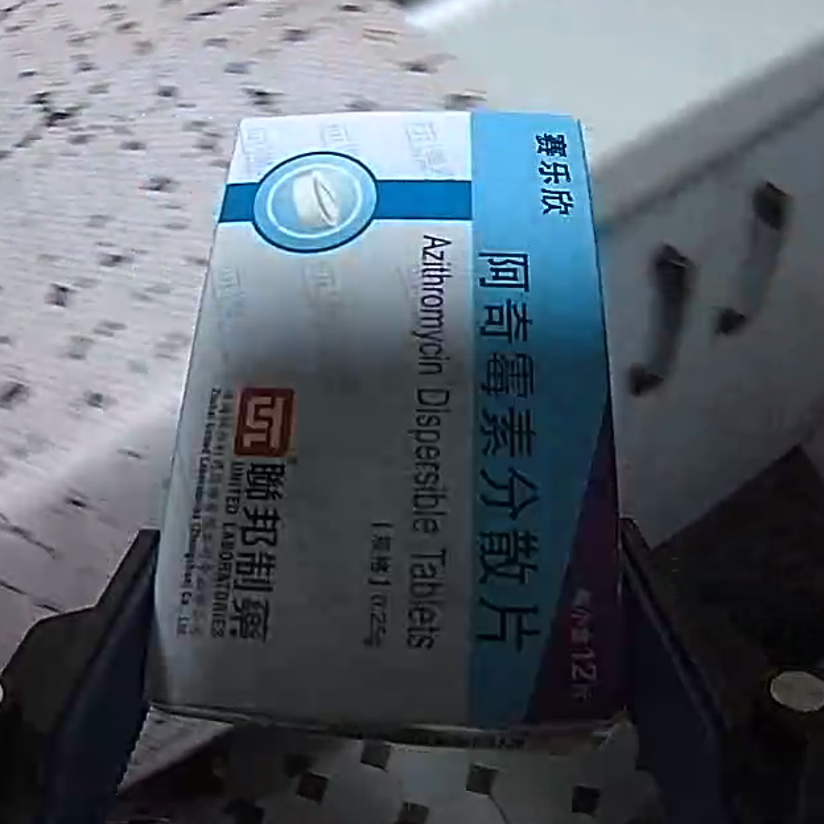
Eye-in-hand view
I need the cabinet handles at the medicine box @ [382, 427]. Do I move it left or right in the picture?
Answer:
left
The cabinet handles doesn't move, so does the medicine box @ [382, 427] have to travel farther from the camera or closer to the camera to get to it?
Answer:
farther
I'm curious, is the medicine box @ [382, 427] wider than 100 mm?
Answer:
no
